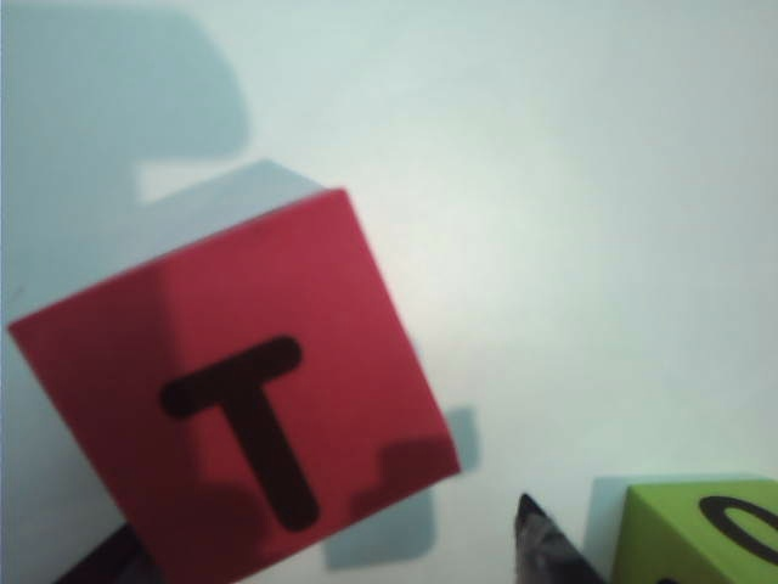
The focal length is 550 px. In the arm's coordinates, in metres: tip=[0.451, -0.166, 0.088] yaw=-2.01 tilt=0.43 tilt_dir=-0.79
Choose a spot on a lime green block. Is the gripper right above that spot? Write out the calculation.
Lime green block: at (687, 532)
Spot straight below the gripper: (345, 514)
Gap right in the image ~ 0.086 m
Gap up in the image ~ -0.024 m
Image right, in the arm's axes = (cos(yaw), sin(yaw)) = (cos(-2.01), sin(-2.01)) = (-0.425, -0.905)
Image up, in the arm's axes = (-sin(yaw), cos(yaw)) = (0.905, -0.425)
Move = gap right * image right + gap up * image up = 0.086 * (-0.425, -0.905) + (-0.024) * (0.905, -0.425) = (-0.058, -0.068) m
Goal = tip + move = (0.451, -0.166) + (-0.058, -0.068) = (0.393, -0.234) m
Distance to move = sqrt((-0.058)**2 + (-0.068)**2) = 0.089 m
Lined up (within 0.02 m)? 0.089 >= 0.02, so no
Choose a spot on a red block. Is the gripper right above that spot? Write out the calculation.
Red block: at (231, 473)
Spot straight below the gripper: (345, 514)
Gap right in the image ~ -0.018 m
Gap up in the image ~ 0.012 m
Image right, in the arm's axes = (cos(yaw), sin(yaw)) = (cos(-2.01), sin(-2.01)) = (-0.425, -0.905)
Image up, in the arm's axes = (-sin(yaw), cos(yaw)) = (0.905, -0.425)
Move = gap right * image right + gap up * image up = -0.018 * (-0.425, -0.905) + 0.012 * (0.905, -0.425) = (0.019, 0.011) m
Goal = tip + move = (0.451, -0.166) + (0.019, 0.011) = (0.470, -0.155) m
Distance to move = sqrt(0.019**2 + 0.011**2) = 0.022 m
Lined up (within 0.02 m)? 0.022 >= 0.02, so no
